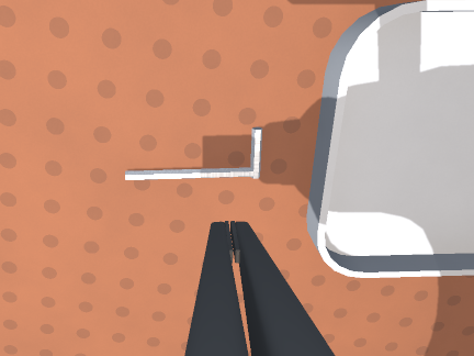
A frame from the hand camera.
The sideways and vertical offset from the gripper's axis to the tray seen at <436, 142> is 10.8 centimetres to the right and 1.0 centimetres up.
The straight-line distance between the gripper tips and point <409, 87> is 11.1 centimetres.
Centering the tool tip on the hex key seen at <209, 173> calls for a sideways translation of 0.5 centimetres to the left.
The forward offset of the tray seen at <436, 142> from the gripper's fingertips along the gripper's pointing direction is 5.7 centimetres.
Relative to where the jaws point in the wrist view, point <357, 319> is 11.1 centimetres down.
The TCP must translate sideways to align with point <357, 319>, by 9.2 centimetres to the right.
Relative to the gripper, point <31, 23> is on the left.
